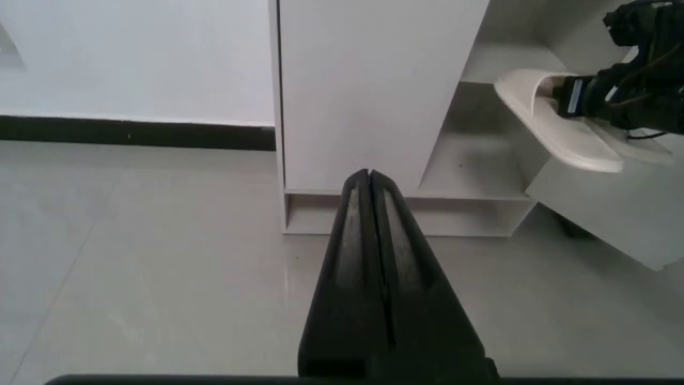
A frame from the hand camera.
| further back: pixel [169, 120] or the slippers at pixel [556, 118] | Pixel [169, 120]. |
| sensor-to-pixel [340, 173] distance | 633 mm. |
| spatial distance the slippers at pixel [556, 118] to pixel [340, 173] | 347 mm. |
